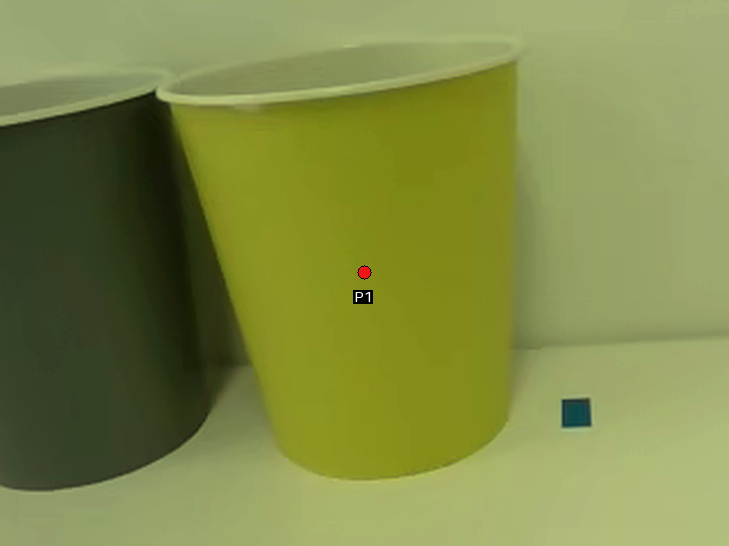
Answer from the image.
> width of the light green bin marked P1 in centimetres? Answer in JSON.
{"answer_cm": 16.9}
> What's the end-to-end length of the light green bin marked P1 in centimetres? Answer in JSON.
{"answer_cm": 28.6}
